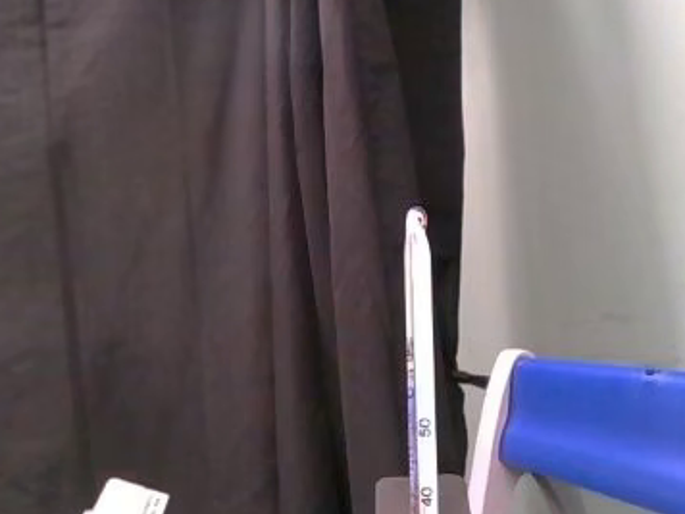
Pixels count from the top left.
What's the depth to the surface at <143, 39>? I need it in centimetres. roughly 116.5 cm
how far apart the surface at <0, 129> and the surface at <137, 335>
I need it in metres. roughly 0.368 m
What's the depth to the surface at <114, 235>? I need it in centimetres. roughly 114.1 cm
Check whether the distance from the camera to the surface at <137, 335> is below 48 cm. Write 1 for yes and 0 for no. 0
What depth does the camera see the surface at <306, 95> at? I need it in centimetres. roughly 99.6 cm
